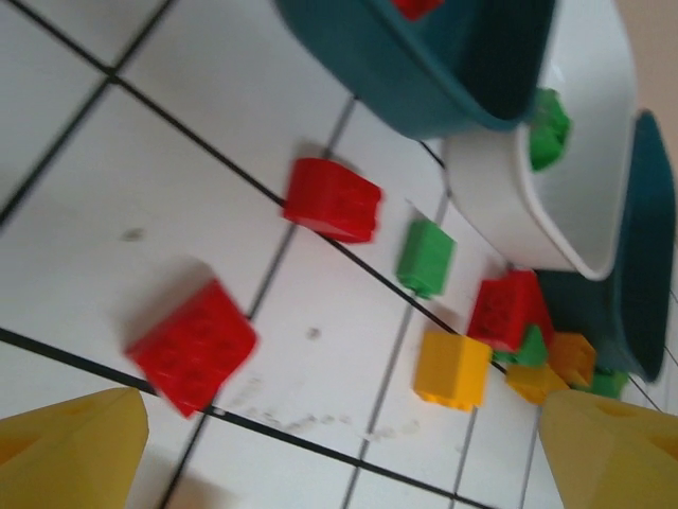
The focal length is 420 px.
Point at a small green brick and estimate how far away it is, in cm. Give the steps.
Location: (425, 262)
Endpoints: (415, 293), (436, 225)
Span in the image = √((436 - 415)² + (293 - 225)²) = 71 px
Real span ≈ 4.4 cm
Distance = focal length · real span / span in the image = 420 · 4.4 / 71 = 26.0 cm
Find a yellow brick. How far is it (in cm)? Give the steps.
Location: (570, 352)
Endpoints: (567, 382), (575, 334)
Span in the image = √((575 - 567)² + (382 - 334)²) = 49 px
Real span ≈ 4.0 cm
Distance = focal length · real span / span in the image = 420 · 4.0 / 49 = 34.3 cm
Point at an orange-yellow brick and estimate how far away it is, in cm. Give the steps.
Location: (450, 376)
Endpoints: (445, 405), (459, 335)
Span in the image = √((459 - 445)² + (405 - 335)²) = 71 px
Real span ≈ 4.2 cm
Distance = focal length · real span / span in the image = 420 · 4.2 / 71 = 24.8 cm
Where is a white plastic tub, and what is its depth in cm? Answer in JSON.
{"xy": [531, 232], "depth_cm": 27.6}
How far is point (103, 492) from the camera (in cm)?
7.9
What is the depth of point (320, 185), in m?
0.205
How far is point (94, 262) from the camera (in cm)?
15.5
